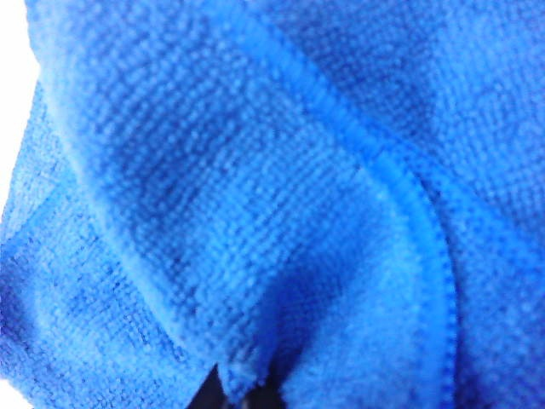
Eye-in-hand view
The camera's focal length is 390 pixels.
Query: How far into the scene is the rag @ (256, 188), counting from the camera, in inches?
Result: About 3.3 inches from the camera.
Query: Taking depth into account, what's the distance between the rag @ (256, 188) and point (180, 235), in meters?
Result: About 0.021 meters, straight-line.
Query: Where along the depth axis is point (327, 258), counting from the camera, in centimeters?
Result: 8.8 centimeters, roughly.
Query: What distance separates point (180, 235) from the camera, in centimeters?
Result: Around 8.8 centimeters.
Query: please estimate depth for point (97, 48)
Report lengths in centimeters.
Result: 7.3 centimeters from the camera.
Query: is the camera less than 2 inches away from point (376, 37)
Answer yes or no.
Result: No
